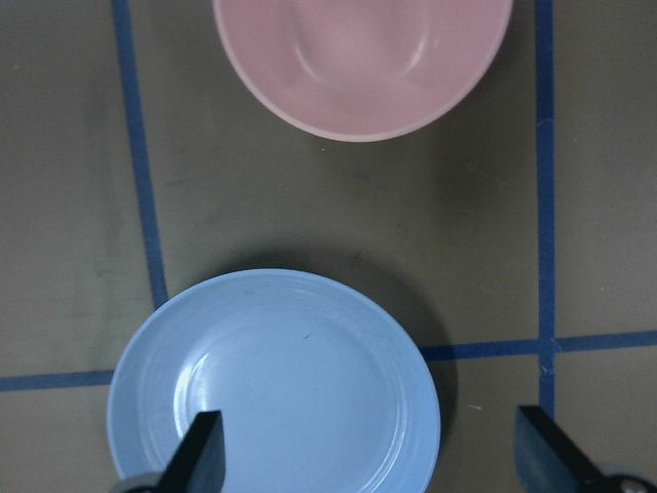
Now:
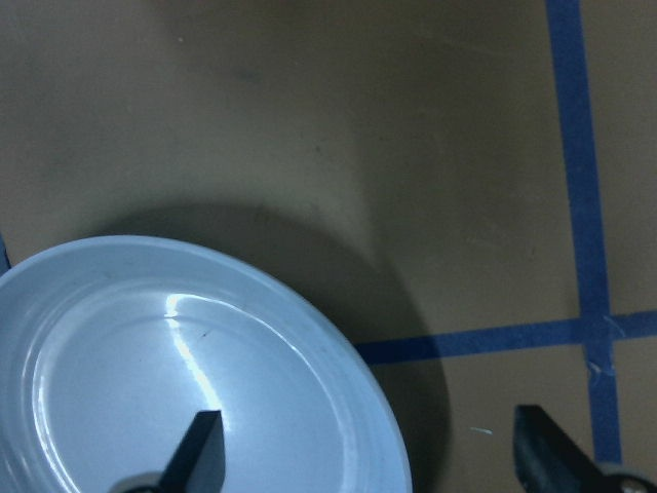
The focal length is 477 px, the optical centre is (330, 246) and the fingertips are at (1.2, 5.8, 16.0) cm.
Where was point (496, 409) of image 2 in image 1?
[485, 393]
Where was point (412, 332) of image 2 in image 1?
[440, 342]
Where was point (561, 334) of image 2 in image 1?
[526, 348]
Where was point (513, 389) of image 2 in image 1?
[496, 381]
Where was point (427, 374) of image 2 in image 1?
[446, 369]
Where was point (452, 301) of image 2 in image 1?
[466, 325]
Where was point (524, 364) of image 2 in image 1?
[504, 365]
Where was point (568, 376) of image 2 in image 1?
[528, 373]
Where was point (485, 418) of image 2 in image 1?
[477, 399]
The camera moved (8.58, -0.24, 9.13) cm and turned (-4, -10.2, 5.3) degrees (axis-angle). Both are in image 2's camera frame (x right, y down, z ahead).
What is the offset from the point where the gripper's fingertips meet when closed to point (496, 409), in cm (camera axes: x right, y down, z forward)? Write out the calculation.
In image 1: (485, 393)
Lens distortion: small
Corrected for the turn = (485, 393) rotated by (4, 10.2, -5.3) degrees = (594, 348)
Disparity in x = 594 - 496 = 98 px
Pixels from centre = 594 - 330 = 264 px
Depth = (focal length · move right - pixels from centre · move ahead) / disparity = (477 · 8.58 - 264 · 9.13) / 98 = (4092.66 - 2410.32) / 98 = 1682.34 / 98 = 17.2 cm
Right of the camera = (x - centre x) · depth / focal length = (496 - 330) · 17.2 / 477 = 6.0 cm
Down from the camera = (y - centre y) · depth / focal length = (409 - 246) · 17.2 / 477 = 5.9 cm
From the fingertips = (right, down, depth) - fingertips = (6.0, 5.9, 17.2) - (1.2, 5.8, 16.0) = (4.8, 0.1, 1.2) cm
If I closed now, would that point be between the fingertips? maybe
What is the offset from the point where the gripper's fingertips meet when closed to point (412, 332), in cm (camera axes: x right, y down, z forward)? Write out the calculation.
In image 1: (440, 342)
Lens distortion: small
Corrected for the turn = (440, 342) rotated by (4, 10.2, -5.3) degrees = (540, 297)
Disparity in x = 540 - 412 = 128 px
Pixels from centre = 540 - 330 = 210 px
Depth = (focal length · move right - pixels from centre · move ahead) / disparity = (477 · 8.58 - 210 · 9.13) / 128 = (4092.66 - 1917.3) / 128 = 2175.36 / 128 = 17.0 cm
Right of the camera = (x - centre x) · depth / focal length = (412 - 330) · 17.0 / 477 = 2.9 cm
Down from the camera = (y - centre y) · depth / focal length = (332 - 246) · 17.0 / 477 = 3.1 cm
From the fingertips = (right, down, depth) - fingertips = (2.9, 3.1, 17.0) - (1.2, 5.8, 16.0) = (1.7, -2.7, 1.0) cm
If I closed now, would that point be between the fingertips? no
